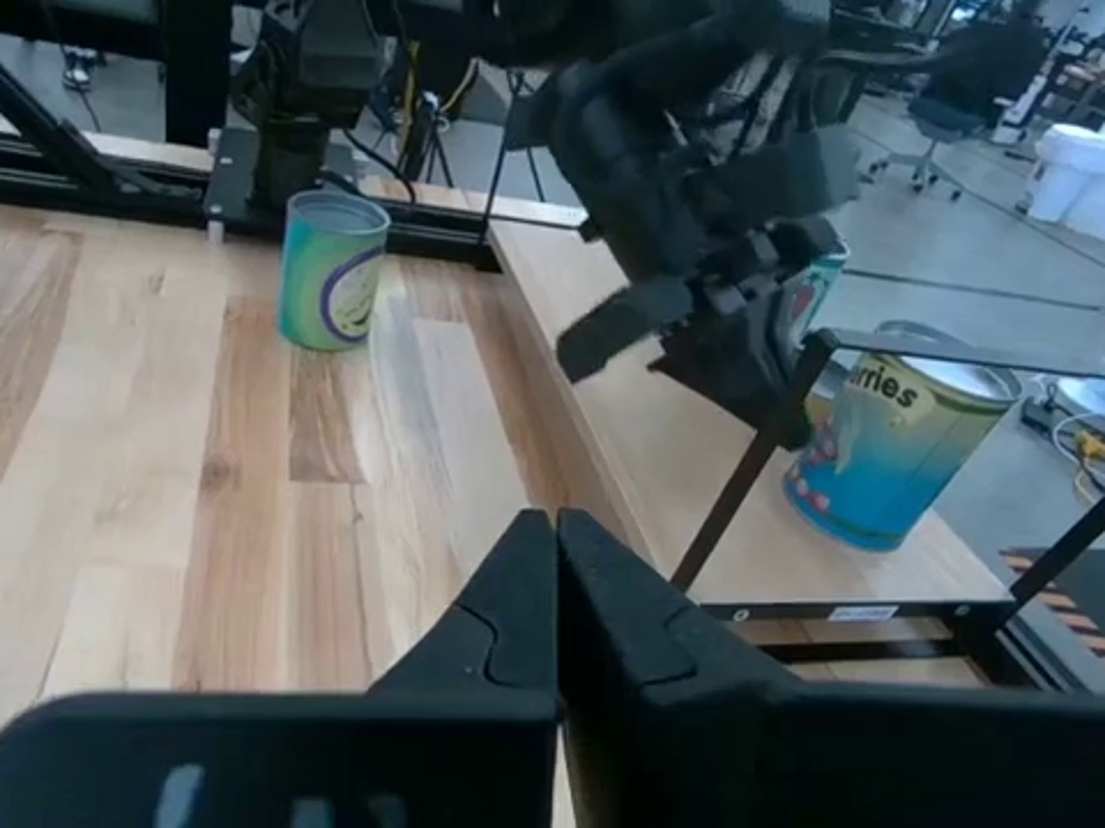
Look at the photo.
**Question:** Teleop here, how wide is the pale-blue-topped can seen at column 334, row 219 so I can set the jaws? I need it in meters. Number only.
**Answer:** 0.06

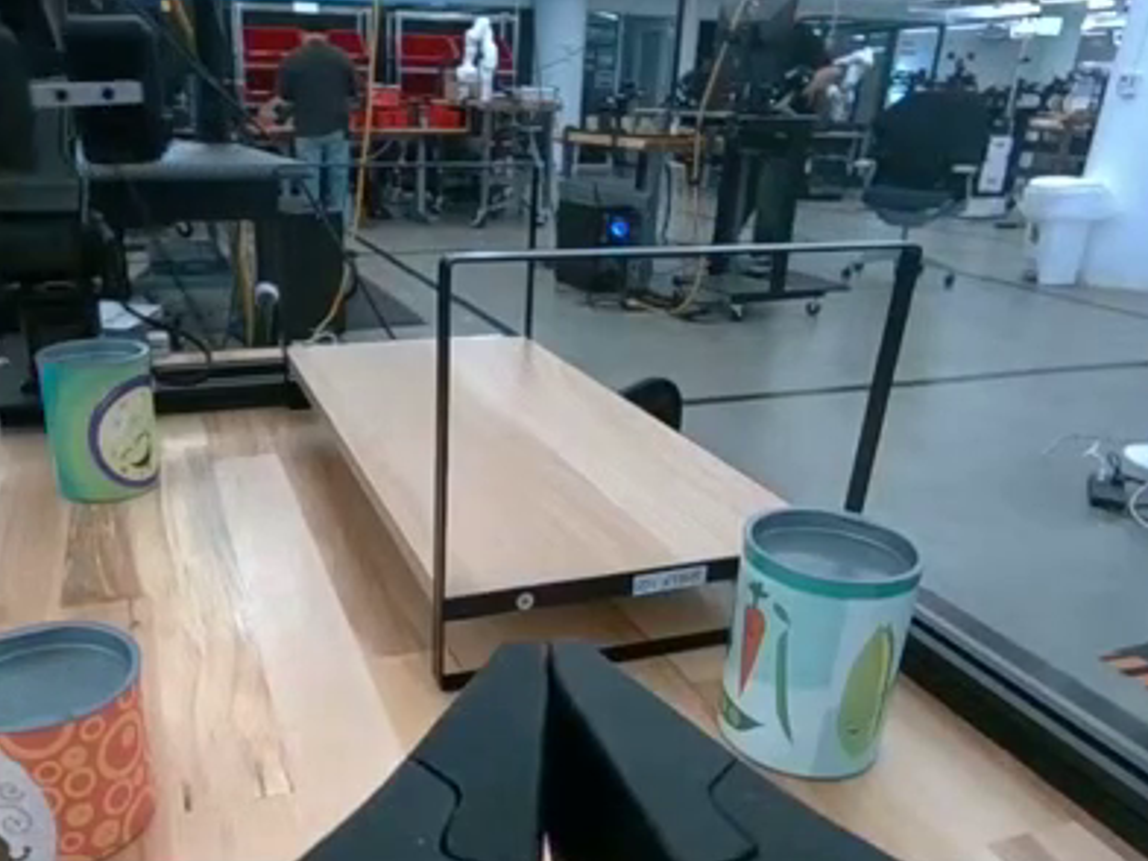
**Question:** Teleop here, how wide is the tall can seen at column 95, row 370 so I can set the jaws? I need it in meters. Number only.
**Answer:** 0.06

